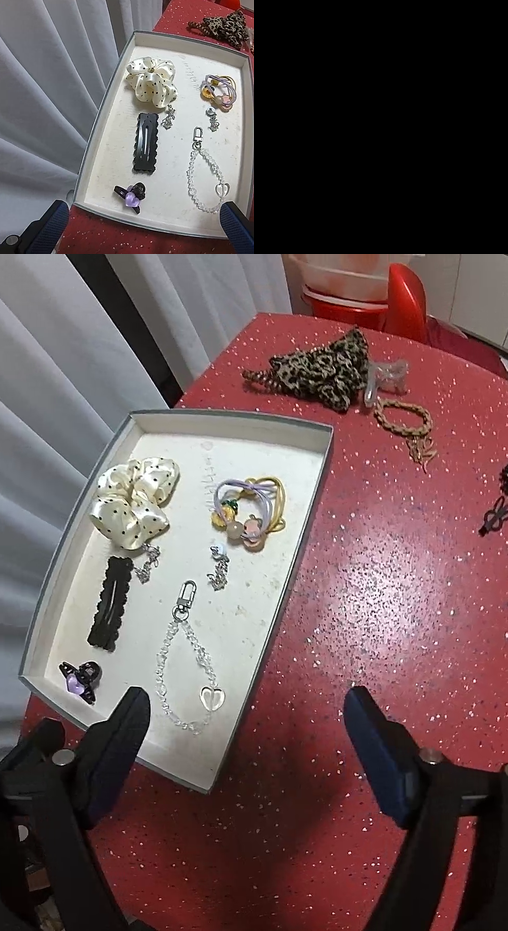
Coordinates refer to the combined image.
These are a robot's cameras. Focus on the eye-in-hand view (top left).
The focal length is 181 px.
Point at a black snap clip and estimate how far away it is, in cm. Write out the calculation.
Location: (145, 142)
Edges: (135, 142), (157, 144)
Size in pixels = √((157 − 135)² + (144 − 142)²) = 22 px
Physical size ≈ 2.9 cm
Distance from the camera = focal length × physical size ÷ size in pixels = 181 × 2.9 ÷ 22 = 23.9 cm
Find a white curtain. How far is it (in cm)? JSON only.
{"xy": [10, 81], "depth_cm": 21.4}
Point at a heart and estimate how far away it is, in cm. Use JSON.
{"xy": [223, 189], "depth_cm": 22.1}
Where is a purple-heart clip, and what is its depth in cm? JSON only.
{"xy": [130, 197], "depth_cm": 20.1}
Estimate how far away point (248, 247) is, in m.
0.07
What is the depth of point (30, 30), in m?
0.20
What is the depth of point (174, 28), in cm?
31.5
